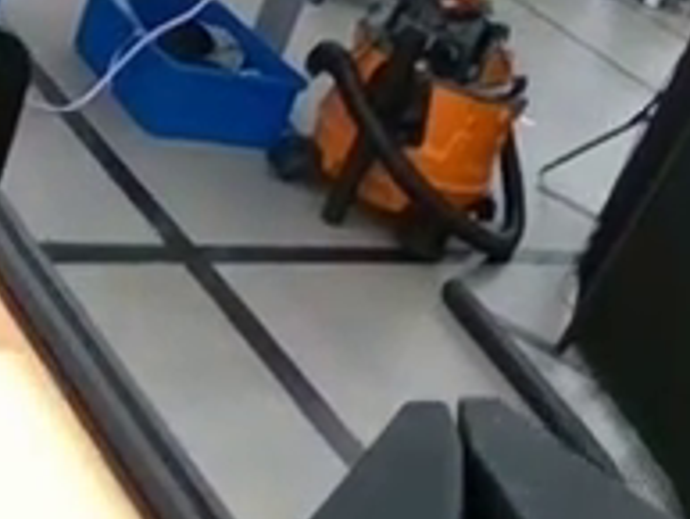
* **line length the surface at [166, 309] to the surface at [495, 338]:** 0.8 m.
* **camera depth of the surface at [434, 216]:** 2.8 m.
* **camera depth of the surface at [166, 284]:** 2.2 m.
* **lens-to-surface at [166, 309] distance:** 2.1 m.
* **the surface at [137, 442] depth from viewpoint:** 0.4 m.
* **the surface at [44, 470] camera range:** 0.4 m.
